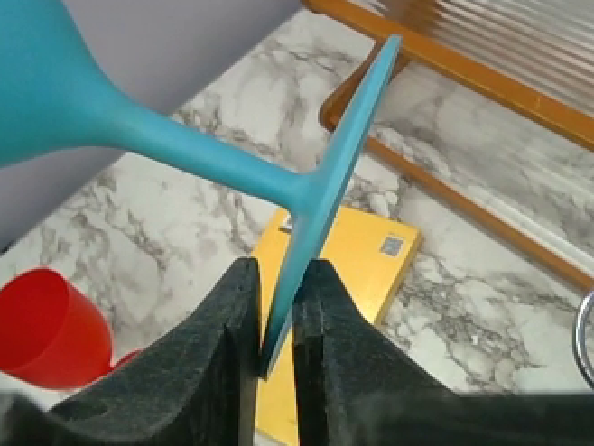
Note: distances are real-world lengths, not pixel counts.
Prompt: How far is the point at (192, 89) away from the point at (9, 201)? Roughly is fine. Don't use digits.
Response: Twenty-six centimetres.

Prompt: Distance between the point at (578, 273) and the point at (186, 100) please
Roughly is fine. Don't use digits.
Response: Fifty-five centimetres.

Prompt: Where along the depth axis is the point at (513, 83), counting from the camera? Roughly is fine. Don't use digits.
Response: Forty-nine centimetres.

Prompt: The point at (192, 89) and the point at (578, 273): which of them is farther from the lens?
Response: The point at (192, 89).

